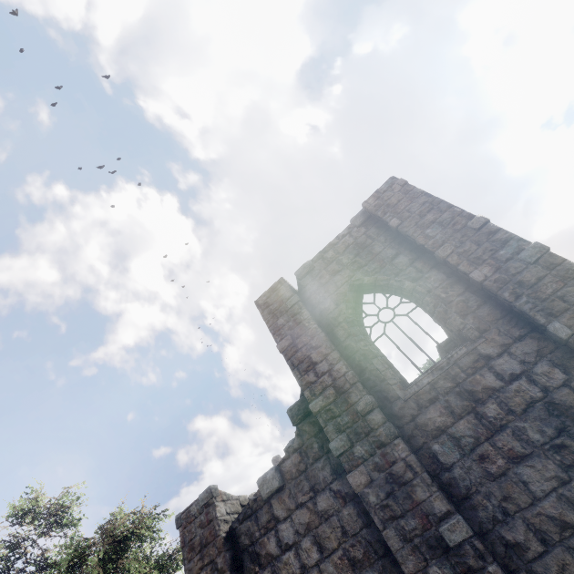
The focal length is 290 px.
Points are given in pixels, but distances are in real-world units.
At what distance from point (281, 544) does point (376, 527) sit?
2.16m

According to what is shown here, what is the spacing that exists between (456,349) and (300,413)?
12.9ft

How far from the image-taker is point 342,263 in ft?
29.3

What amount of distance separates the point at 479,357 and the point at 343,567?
4.80 m

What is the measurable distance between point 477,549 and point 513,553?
54cm

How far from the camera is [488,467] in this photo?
16.6ft

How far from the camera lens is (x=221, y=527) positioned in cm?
690

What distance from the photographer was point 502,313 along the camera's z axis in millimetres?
6058

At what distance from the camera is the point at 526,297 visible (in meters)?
5.70

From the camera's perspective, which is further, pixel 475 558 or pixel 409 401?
pixel 409 401

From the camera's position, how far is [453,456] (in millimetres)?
5371

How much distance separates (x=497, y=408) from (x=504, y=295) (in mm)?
2190

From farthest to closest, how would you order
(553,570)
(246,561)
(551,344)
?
(246,561)
(551,344)
(553,570)

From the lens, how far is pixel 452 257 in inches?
270

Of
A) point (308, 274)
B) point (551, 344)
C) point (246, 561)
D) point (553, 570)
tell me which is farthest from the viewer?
point (308, 274)

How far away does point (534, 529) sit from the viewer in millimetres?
4450

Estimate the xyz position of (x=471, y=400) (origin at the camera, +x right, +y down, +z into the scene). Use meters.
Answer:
(3.57, 2.19, 5.63)

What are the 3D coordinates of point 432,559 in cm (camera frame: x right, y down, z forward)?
(233, 436, 466)

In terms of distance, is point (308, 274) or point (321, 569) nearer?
point (321, 569)

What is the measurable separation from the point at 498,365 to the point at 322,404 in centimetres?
366

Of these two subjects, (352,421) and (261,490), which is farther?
(261,490)

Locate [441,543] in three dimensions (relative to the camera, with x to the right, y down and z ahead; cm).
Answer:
(249, 413, 469)

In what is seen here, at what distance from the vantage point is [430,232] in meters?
7.46
